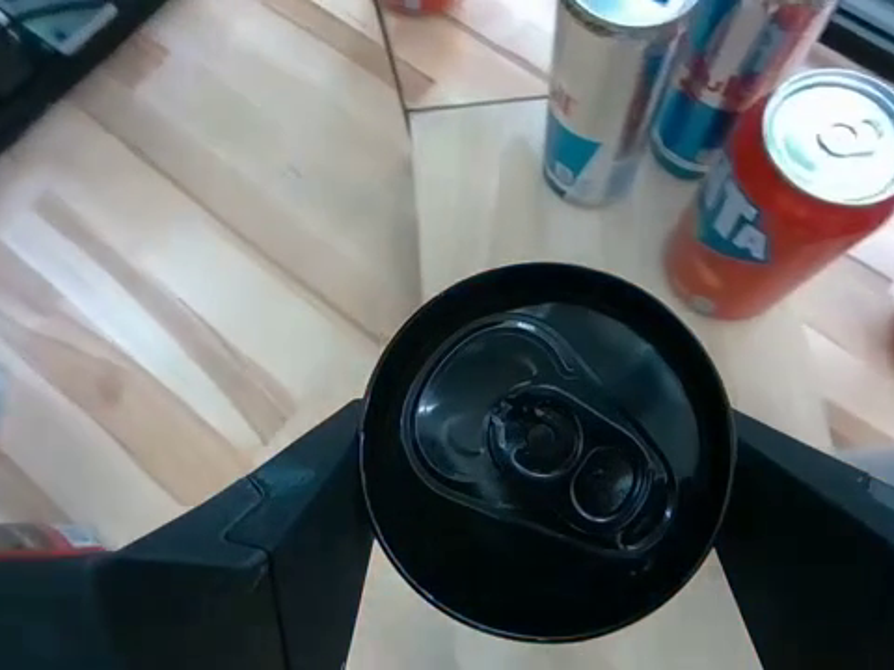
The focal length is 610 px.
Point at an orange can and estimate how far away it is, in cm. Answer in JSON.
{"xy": [803, 187], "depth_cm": 20.4}
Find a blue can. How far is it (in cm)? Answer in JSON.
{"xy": [749, 34], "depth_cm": 23.8}
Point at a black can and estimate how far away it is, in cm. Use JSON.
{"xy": [550, 440], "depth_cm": 8.9}
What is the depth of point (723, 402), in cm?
8.8
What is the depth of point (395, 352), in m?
0.092
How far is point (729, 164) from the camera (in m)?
0.225
